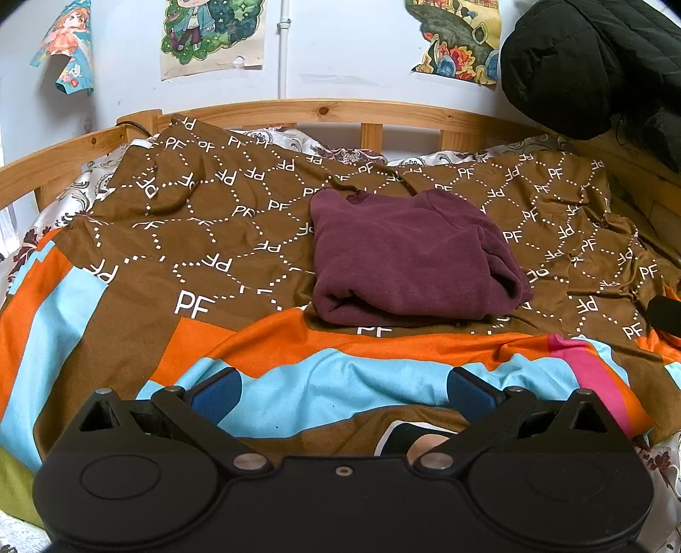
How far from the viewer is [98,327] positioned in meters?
0.207

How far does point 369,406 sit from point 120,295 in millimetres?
231

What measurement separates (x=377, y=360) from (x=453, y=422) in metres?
0.074

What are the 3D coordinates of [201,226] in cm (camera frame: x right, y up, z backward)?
(-17.6, 8.2, -36.0)

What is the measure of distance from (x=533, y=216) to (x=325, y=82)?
1.753 feet

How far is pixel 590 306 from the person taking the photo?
0.311 meters

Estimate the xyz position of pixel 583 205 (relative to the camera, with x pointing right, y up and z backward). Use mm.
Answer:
(433, 159, -444)

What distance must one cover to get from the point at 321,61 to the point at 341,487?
2.585 feet

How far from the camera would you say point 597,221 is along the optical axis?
0.413 m

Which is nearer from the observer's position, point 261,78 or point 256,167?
point 256,167

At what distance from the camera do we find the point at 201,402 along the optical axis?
99mm

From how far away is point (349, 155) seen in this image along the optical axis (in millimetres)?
636

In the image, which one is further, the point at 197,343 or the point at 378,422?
the point at 197,343

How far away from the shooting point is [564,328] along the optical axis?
0.297 meters

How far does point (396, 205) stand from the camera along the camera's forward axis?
0.450m

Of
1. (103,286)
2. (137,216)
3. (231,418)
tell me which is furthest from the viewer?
(137,216)

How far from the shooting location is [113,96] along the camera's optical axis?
0.538 meters
